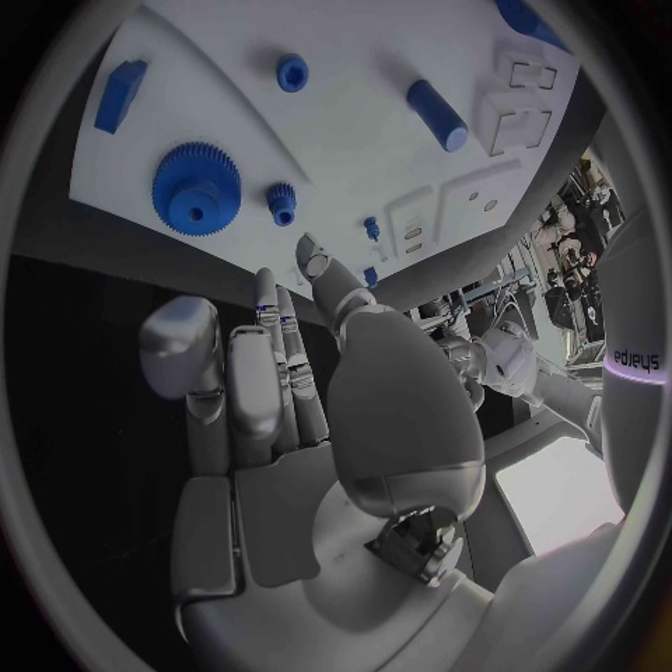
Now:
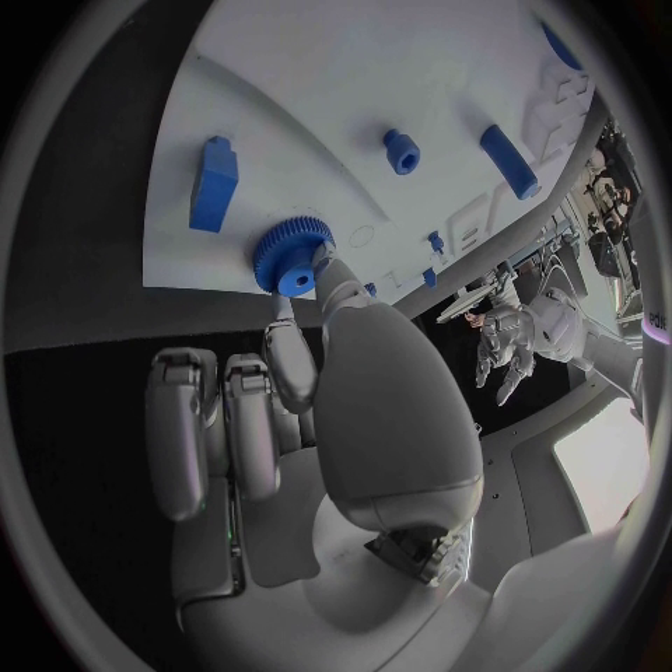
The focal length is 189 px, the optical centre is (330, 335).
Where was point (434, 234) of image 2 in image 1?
[371, 220]
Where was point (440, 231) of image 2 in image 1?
[378, 219]
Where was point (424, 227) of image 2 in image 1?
[359, 208]
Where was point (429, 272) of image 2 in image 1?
[370, 271]
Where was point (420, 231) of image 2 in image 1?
[354, 212]
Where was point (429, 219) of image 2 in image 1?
[362, 199]
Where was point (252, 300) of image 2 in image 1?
[167, 245]
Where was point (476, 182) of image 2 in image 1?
[418, 165]
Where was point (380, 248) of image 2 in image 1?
[303, 216]
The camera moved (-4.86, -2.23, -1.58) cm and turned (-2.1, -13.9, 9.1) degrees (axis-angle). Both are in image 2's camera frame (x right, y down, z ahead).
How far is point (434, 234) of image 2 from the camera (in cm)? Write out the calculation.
Match in image 1: (371, 220)
Lens distortion: too large to triangulate
Depth by eye ≈ 17.8 cm
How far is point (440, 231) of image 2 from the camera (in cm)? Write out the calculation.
Match in image 1: (378, 219)
Lens distortion: too large to triangulate
Depth by eye ≈ 18.3 cm
